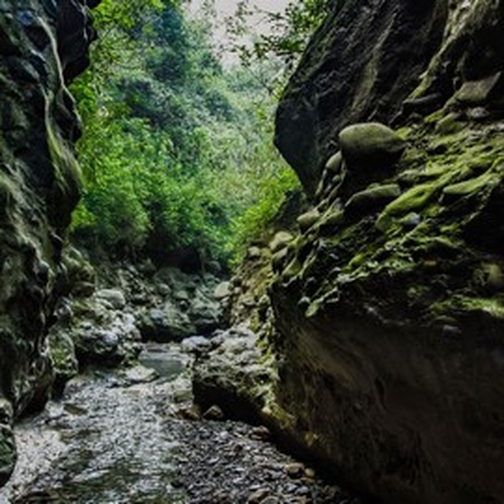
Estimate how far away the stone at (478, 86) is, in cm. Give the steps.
Edges: (454, 95), (497, 82)
Real size ≈ 37.5 cm
Apparent size = √((497 − 454)² + (95 − 82)²) = 45 px
Focal length ≈ 520 px
Depth = focal length × real size / apparent size = 520 × 37.5 / 45 = 433.3 cm
